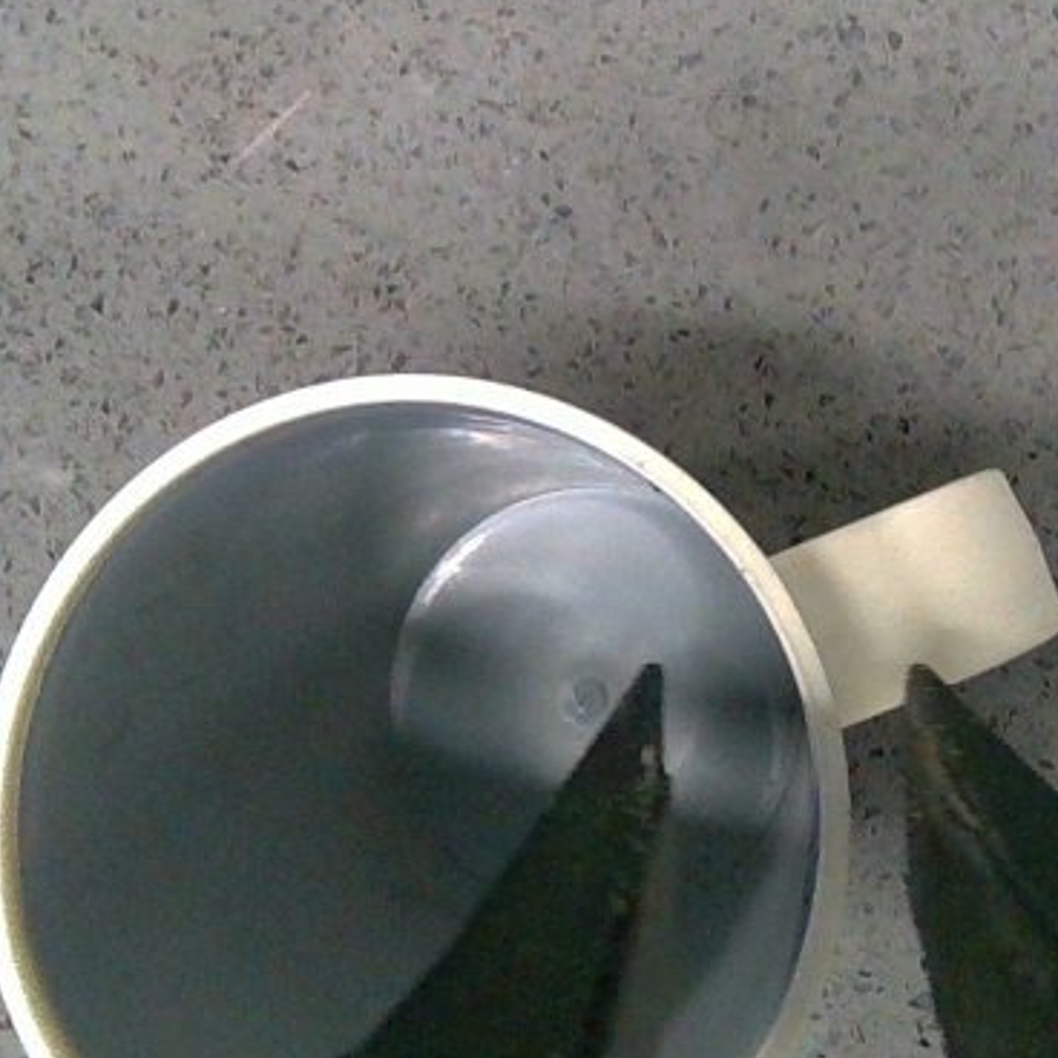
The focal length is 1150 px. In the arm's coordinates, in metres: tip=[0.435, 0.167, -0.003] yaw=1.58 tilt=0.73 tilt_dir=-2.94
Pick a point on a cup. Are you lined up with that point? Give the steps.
Cup: pixel (208, 783)
Spot straight below the gripper: (756, 693)
Error right in the image ~ -0.066 m
Error up in the image ~ -0.012 m
Image right, in the arm's axes = (cos(yaw), sin(yaw)) = (cos(1.58), sin(1.58)) = (-0.009, 1.000)
Image up, in the arm's axes = (-sin(yaw), cos(yaw)) = (-1.000, -0.009)
Move = error right * image right + error up * image up = -0.066 * (-0.009, 1.000) + (-0.012) * (-1.000, -0.009) = (0.013, -0.066) m
Target = tip + move = (0.435, 0.167) + (0.013, -0.066) = (0.448, 0.101) m
Distance to move = sqrt(0.013**2 + (-0.066)**2) = 0.067 m
Lined up (within 0.02 m)? 0.067 >= 0.02, so no
